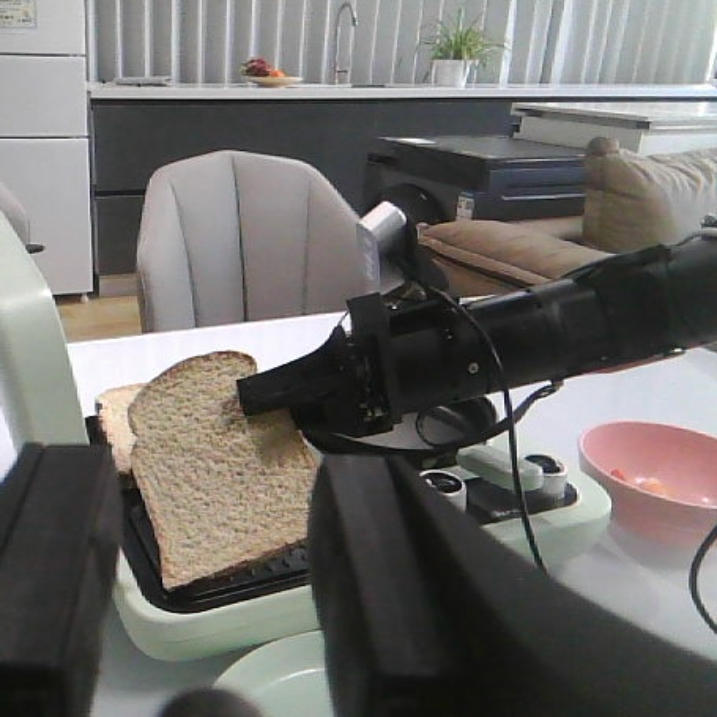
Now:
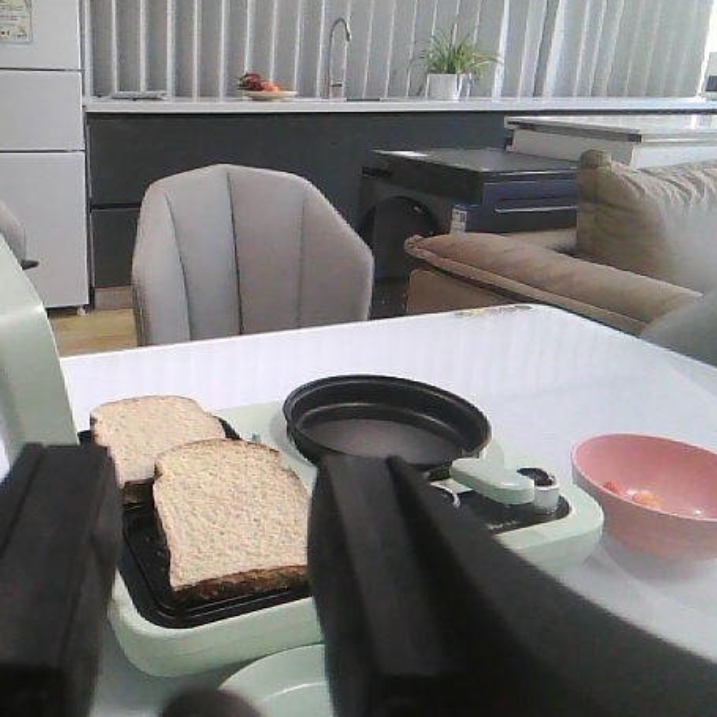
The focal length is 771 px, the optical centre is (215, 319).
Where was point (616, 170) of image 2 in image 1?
[624, 158]
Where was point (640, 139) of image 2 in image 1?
[648, 126]
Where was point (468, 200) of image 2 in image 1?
[475, 188]
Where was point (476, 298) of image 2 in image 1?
[481, 286]
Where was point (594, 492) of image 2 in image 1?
[602, 479]
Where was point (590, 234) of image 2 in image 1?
[597, 221]
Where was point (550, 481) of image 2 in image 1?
[558, 468]
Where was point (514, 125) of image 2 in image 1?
[521, 112]
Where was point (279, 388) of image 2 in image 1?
hidden
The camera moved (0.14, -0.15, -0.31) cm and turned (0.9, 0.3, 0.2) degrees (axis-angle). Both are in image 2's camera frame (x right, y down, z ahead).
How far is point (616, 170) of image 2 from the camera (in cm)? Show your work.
Match in image 1: (624, 158)
Lens distortion: small
Corrected for the turn = (624, 158) rotated by (-0.9, -0.3, -0.2) degrees = (617, 170)
Parallax in x = 617 - 616 = 1 px, too small to triangulate
Depth: about 198.7 cm
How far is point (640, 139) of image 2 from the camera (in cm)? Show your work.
Match in image 1: (648, 126)
Lens distortion: small
Corrected for the turn = (648, 126) rotated by (-0.9, -0.3, -0.2) degrees = (640, 138)
Parallax in y = 138 - 139 = -1 px, too small to triangulate
Depth: about 239.5 cm
